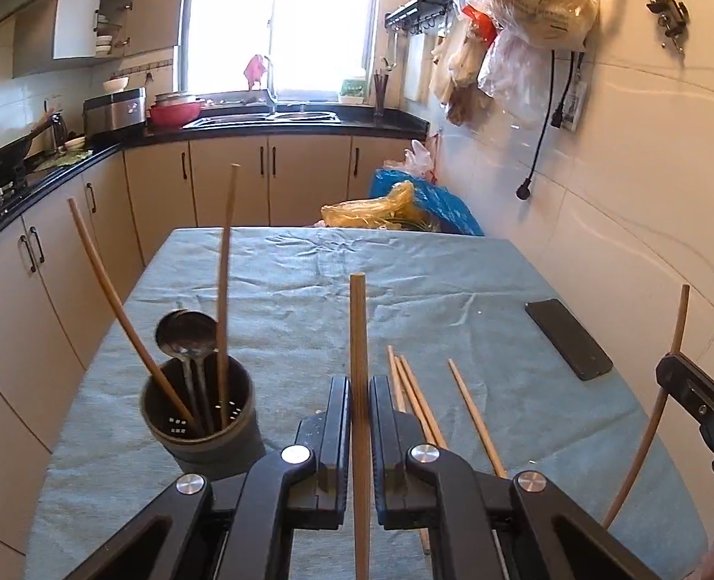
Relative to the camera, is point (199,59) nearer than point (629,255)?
no

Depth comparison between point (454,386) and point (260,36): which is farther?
point (260,36)

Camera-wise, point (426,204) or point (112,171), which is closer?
point (426,204)

